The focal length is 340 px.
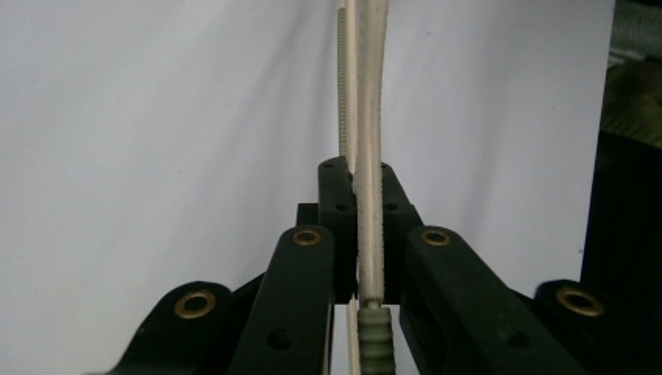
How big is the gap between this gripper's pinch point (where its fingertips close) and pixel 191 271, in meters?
0.107

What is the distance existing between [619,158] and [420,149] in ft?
0.505

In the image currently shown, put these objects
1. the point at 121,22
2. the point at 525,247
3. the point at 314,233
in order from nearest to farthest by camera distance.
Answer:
the point at 314,233 < the point at 525,247 < the point at 121,22

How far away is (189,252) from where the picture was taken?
17.7 cm

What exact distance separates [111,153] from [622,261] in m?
0.330

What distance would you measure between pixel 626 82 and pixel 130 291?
338mm

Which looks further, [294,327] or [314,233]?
[314,233]

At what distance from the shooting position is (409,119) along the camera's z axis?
209mm

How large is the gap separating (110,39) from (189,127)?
0.323ft

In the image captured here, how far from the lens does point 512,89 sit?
218 millimetres

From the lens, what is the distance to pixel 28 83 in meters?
0.220

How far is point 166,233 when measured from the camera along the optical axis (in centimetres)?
18.1

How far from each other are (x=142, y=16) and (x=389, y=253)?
26.0cm

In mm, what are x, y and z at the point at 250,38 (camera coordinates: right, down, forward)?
(-56, -104, 235)

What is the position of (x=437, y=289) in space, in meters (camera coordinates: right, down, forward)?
(0.020, 0.019, 0.063)

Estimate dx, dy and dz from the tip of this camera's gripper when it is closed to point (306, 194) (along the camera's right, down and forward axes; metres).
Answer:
(-0.023, -0.004, 0.076)

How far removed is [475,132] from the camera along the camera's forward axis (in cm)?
20.6

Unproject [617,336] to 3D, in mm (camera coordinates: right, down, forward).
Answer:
(46, 24, 54)

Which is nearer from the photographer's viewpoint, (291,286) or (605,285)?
(291,286)

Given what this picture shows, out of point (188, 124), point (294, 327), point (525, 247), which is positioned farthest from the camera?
point (188, 124)

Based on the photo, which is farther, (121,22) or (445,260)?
(121,22)

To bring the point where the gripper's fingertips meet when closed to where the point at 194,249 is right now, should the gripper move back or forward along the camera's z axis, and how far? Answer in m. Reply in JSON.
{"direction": "forward", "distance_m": 0.064}

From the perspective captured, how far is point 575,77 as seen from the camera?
223 millimetres

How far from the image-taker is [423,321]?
0.241 ft

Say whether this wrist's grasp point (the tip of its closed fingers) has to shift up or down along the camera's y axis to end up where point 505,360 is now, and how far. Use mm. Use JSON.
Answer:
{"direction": "down", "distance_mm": 17}

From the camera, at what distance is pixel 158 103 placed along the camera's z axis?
0.700 ft

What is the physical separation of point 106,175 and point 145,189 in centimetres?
2.6
